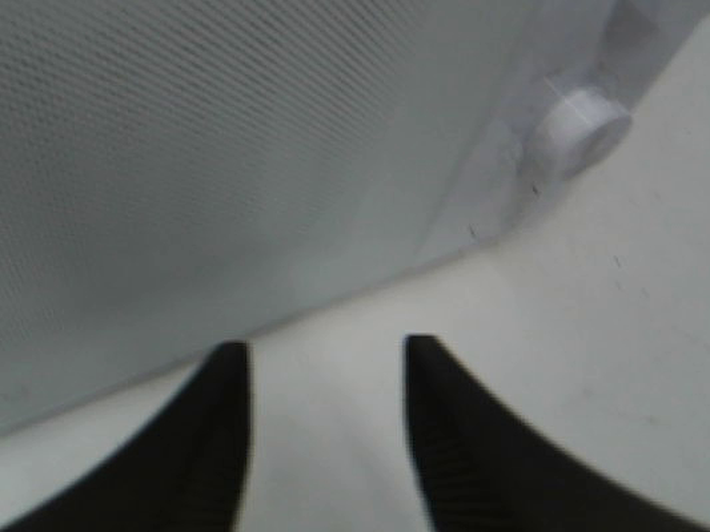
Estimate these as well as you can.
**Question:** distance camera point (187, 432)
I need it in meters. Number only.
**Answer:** 0.087

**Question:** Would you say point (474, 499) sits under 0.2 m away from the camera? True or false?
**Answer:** True

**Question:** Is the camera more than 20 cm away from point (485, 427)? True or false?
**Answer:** False

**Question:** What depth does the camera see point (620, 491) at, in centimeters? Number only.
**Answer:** 7.5

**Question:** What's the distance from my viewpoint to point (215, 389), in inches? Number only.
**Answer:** 3.9

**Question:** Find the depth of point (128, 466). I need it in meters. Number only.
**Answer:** 0.080

